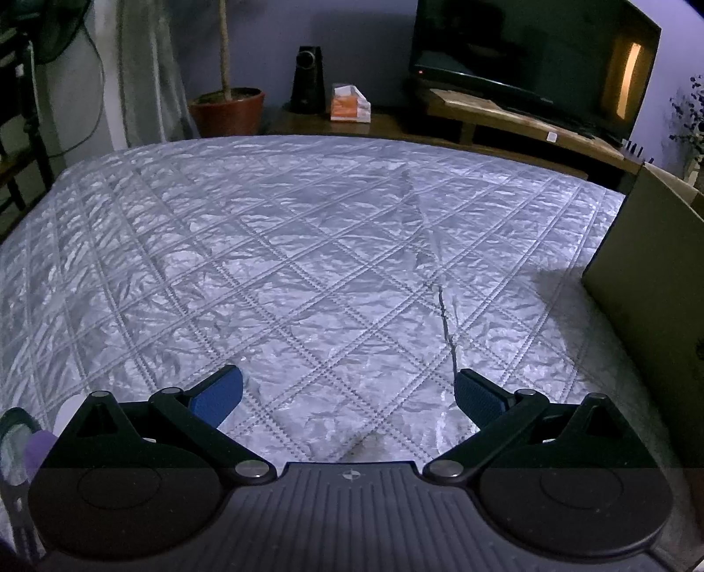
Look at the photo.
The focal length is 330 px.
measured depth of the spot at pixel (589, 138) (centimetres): 92.5
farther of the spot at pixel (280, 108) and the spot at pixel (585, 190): spot at pixel (280, 108)
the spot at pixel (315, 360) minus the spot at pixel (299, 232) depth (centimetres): -9.7
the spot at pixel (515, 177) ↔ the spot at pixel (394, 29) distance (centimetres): 97.2
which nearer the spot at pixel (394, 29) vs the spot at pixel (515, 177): spot at pixel (515, 177)
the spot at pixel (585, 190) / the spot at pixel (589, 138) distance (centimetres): 75.7
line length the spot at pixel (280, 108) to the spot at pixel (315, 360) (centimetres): 120.1
